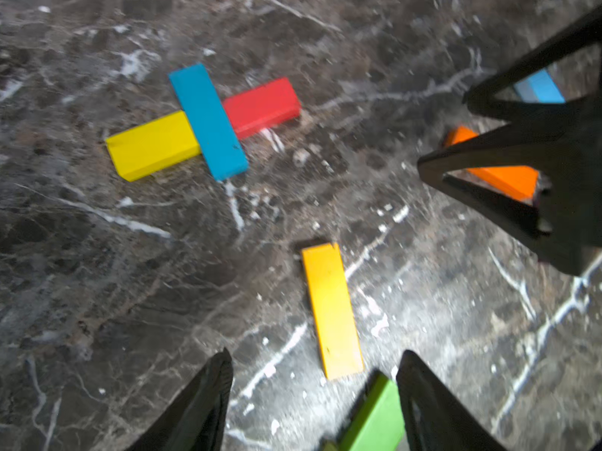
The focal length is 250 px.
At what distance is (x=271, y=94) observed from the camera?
0.213 m

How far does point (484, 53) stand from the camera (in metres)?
0.263

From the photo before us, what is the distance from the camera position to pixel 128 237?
0.199 m

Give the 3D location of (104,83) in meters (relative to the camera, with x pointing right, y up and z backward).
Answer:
(-0.163, 0.111, -0.213)

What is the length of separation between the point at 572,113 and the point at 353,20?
0.242 m

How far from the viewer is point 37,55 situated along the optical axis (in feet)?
0.690

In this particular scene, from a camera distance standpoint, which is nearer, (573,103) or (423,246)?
(573,103)

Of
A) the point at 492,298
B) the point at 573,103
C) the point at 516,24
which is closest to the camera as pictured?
the point at 573,103

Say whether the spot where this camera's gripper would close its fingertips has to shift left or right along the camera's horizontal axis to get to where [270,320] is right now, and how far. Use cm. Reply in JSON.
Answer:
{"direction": "left", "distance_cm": 2.7}

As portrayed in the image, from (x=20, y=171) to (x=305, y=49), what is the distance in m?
0.251

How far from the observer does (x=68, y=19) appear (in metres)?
0.217

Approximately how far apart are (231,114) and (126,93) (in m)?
0.091

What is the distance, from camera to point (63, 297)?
18.9 centimetres

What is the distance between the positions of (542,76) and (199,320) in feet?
1.284

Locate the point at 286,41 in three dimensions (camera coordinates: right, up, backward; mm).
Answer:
(-13, 165, -238)

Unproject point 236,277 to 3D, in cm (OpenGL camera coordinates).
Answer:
(-5.1, -3.8, -20.3)

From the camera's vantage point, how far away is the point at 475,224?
233 mm

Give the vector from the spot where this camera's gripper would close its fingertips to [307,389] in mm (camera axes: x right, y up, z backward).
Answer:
(2, -70, -101)

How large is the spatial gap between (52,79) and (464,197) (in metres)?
0.313

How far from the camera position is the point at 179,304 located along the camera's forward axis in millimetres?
196

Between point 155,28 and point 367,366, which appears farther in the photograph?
point 155,28

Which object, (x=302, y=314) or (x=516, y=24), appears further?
(x=516, y=24)

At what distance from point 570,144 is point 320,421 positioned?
0.701ft

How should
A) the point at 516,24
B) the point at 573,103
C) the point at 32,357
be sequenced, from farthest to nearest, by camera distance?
the point at 516,24 > the point at 32,357 > the point at 573,103

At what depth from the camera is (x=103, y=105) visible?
21.1cm

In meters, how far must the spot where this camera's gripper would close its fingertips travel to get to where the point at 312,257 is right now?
0.104

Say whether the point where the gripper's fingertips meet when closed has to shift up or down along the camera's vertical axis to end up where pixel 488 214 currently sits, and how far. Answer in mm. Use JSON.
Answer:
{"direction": "up", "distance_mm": 53}
